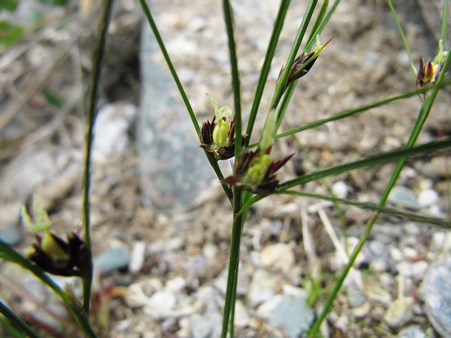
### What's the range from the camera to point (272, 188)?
91 mm.

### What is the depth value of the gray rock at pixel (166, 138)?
205 mm.

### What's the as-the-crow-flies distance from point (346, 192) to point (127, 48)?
147 mm.

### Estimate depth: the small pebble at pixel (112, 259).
174 mm.

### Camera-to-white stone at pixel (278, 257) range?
164 mm.

